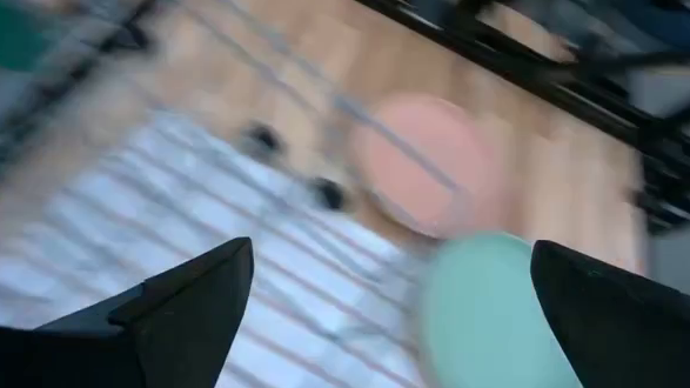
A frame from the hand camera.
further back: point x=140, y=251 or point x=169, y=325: point x=140, y=251
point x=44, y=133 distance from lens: 365 mm
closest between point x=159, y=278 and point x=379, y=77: point x=159, y=278
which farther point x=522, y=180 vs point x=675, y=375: point x=522, y=180
